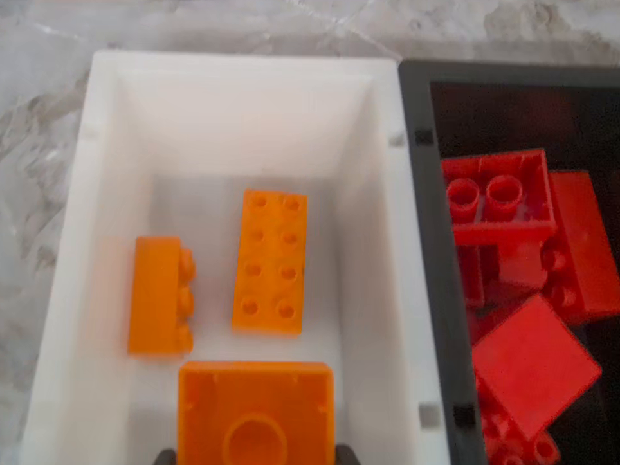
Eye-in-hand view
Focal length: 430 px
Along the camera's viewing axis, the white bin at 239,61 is 6.6 inches out.
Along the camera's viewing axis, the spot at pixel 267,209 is 8.2 inches out.
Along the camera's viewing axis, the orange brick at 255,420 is 3.5 inches out.
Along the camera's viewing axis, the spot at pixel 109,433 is 6.3 inches out.
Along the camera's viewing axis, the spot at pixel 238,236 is 8.8 inches out.
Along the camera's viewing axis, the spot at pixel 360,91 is 7.1 inches out.
